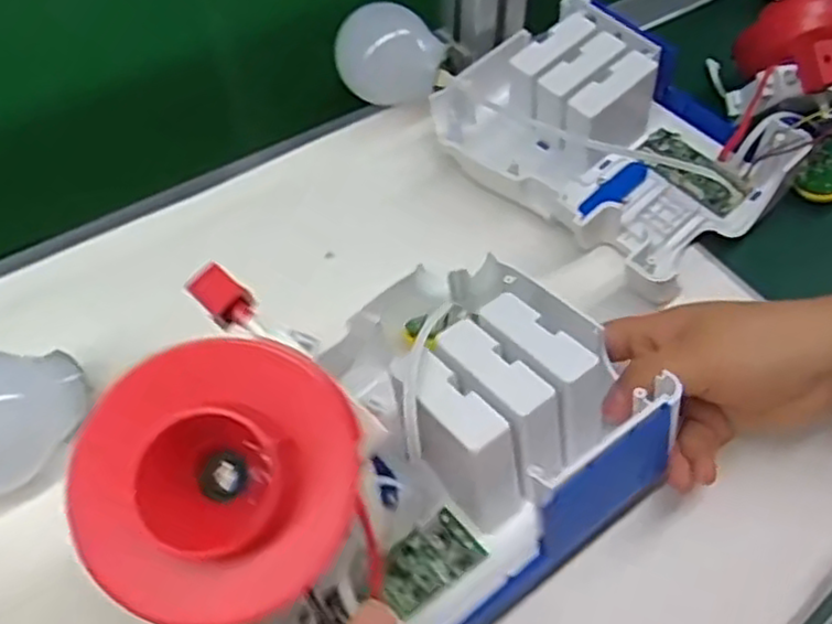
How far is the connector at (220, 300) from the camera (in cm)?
29.4
